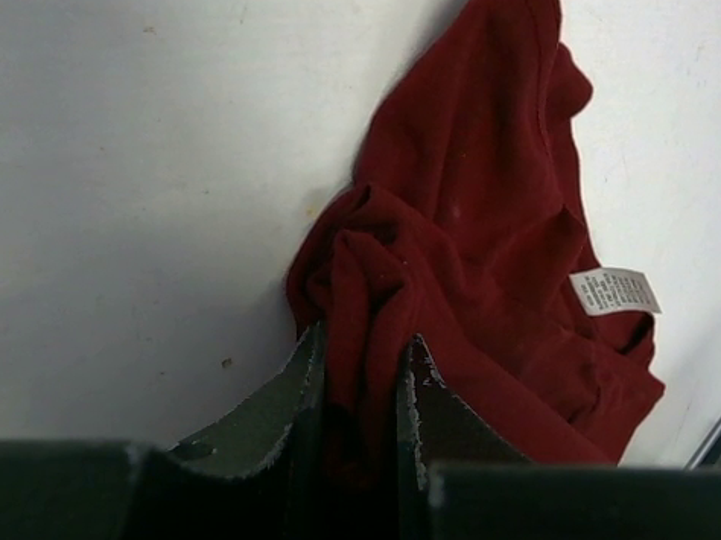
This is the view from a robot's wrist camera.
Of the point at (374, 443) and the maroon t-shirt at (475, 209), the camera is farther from the maroon t-shirt at (475, 209).
